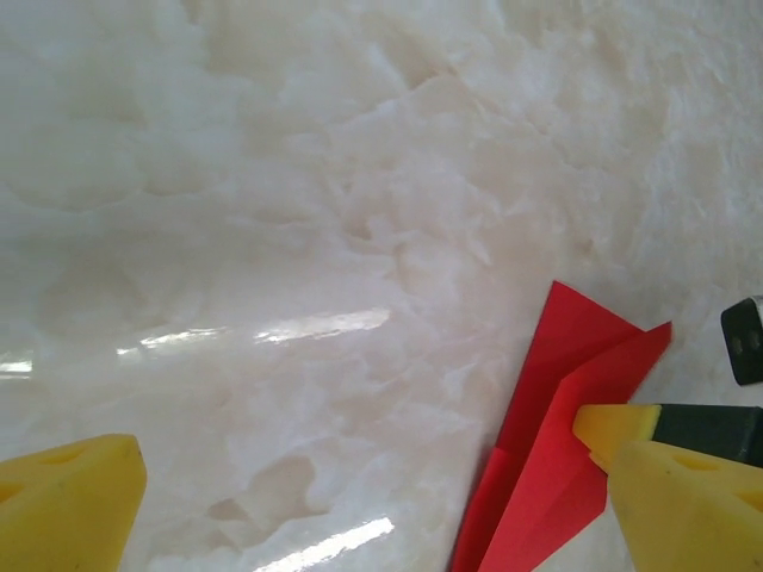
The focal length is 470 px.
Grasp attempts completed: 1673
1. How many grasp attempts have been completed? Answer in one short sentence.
1673 grasp attempts have been completed.
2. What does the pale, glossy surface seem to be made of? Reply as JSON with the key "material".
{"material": "polished marble or marble-look tile"}
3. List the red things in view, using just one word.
Paper
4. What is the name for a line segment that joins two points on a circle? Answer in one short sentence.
It is called a chord.
5. Work out how far the gripper fingertips are from the plane at (x=549, y=453). Use centimetres. Leave out the unit.
17.1
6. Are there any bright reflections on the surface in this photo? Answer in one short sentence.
Yes, there are bright white streaks of reflected light on the shiny surface.
